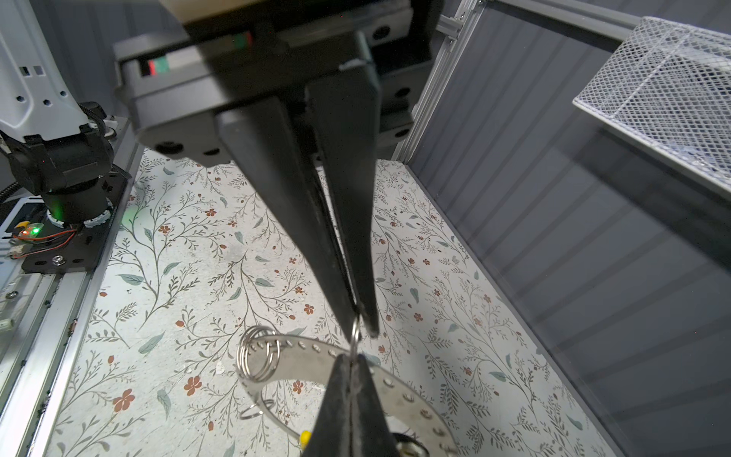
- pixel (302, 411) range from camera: 31.8cm.
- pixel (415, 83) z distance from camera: 10.1cm.
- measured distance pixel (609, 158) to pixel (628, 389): 36.4cm.
